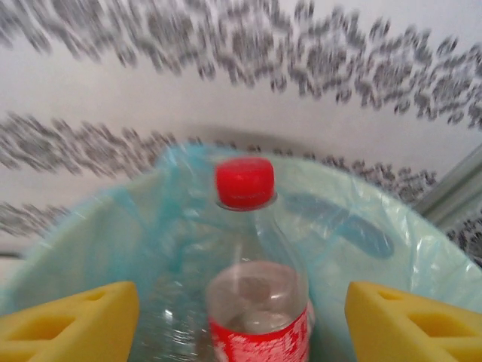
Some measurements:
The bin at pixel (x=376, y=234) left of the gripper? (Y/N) N.
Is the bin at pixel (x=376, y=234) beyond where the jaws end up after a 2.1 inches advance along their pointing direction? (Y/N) Y.
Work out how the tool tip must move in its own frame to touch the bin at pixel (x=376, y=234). 3.9 inches to the right, 2.1 inches down and 4.3 inches forward.
